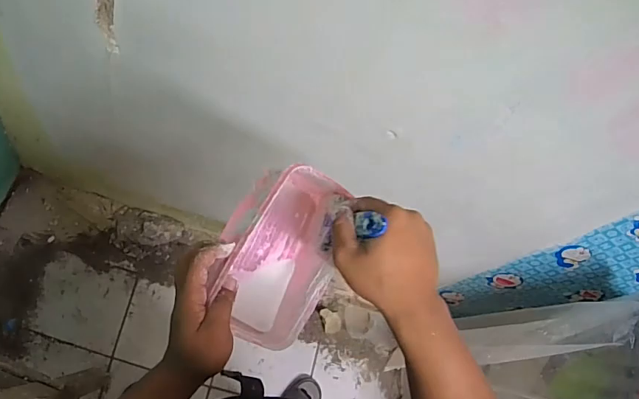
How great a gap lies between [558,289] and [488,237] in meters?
0.33

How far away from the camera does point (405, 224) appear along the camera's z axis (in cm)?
37.6

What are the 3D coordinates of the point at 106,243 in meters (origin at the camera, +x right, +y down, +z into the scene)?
(-0.650, 0.126, 1.279)

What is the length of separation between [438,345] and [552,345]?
702mm

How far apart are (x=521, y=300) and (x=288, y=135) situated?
0.90 meters

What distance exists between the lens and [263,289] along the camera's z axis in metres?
0.50

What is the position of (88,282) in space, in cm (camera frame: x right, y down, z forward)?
(-69.1, 23.9, 122.2)

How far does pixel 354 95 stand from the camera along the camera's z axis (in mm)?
742

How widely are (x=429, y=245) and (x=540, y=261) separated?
819mm

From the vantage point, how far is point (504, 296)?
1.29 m

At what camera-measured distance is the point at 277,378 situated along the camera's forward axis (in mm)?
1349

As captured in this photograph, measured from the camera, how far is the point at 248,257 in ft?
1.64

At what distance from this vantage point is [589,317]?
864 mm

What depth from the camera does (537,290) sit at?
1200 mm

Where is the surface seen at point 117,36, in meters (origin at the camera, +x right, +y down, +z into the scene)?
(-0.328, -0.293, 0.694)

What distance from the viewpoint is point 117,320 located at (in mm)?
1211
